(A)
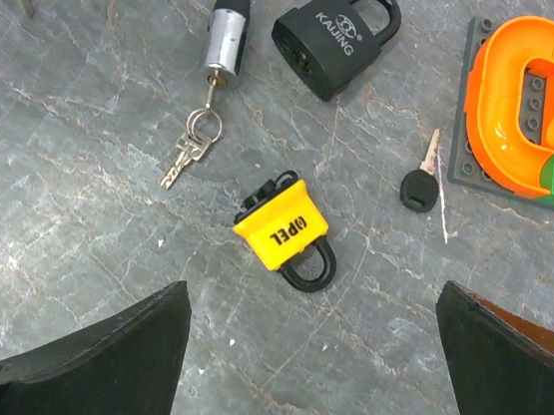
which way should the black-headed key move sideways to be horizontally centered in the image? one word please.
left
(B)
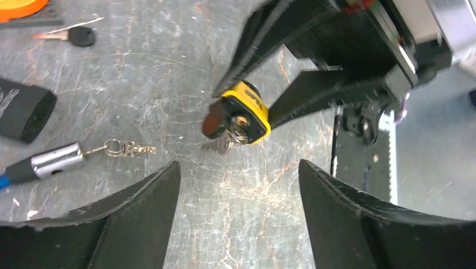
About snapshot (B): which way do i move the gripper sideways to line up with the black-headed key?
left
